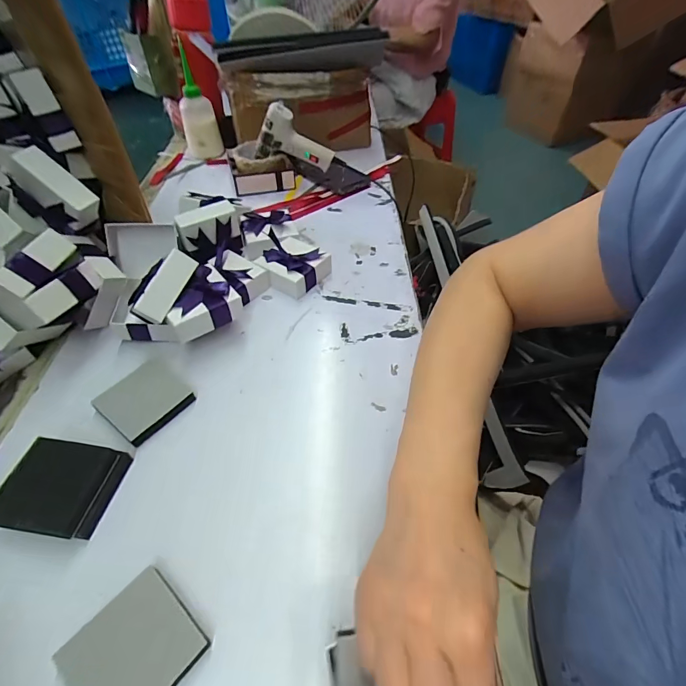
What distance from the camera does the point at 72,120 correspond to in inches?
15.59

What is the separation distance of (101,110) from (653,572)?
54.8 cm

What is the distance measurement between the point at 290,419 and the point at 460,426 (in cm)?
16.3

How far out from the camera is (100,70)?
0.899 metres

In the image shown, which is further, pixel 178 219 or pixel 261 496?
pixel 178 219

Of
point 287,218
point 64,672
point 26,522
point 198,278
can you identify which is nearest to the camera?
point 64,672

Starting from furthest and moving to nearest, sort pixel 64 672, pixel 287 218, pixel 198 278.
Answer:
pixel 287 218 → pixel 198 278 → pixel 64 672

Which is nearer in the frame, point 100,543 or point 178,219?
point 100,543

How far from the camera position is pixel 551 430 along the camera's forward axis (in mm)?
555

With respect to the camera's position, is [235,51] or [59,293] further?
[235,51]

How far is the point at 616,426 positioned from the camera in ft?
0.642

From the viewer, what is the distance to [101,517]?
11.46 inches

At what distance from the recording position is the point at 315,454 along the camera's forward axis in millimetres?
330

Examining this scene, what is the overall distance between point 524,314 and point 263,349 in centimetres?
25.5

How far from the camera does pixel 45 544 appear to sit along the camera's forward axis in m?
0.271

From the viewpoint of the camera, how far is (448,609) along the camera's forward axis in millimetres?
171

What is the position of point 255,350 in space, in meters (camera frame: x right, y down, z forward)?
(-0.094, 0.008, 0.403)

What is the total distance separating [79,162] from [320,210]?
1.025 ft

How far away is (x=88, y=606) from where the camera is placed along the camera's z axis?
256 mm

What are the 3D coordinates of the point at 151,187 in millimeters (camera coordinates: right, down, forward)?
(-321, -261, 630)

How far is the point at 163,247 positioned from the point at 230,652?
0.401m

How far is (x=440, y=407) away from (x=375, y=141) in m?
0.682

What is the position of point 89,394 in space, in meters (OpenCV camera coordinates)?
(-0.241, 0.049, 0.358)
